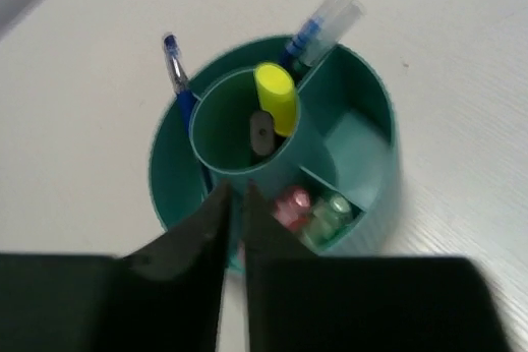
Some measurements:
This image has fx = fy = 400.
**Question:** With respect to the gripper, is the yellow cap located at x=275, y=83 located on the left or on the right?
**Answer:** right

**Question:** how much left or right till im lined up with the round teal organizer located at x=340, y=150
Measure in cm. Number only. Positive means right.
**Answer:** +6.7

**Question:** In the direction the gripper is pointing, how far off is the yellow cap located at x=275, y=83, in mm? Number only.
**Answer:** 63

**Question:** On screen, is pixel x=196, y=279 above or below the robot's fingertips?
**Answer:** below

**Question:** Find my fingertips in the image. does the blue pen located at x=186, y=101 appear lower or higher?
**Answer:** higher

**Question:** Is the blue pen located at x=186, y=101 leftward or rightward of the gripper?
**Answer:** left

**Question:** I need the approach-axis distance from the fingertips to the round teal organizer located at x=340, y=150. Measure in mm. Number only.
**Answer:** 93

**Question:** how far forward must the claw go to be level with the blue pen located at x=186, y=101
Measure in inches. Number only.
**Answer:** 4.0

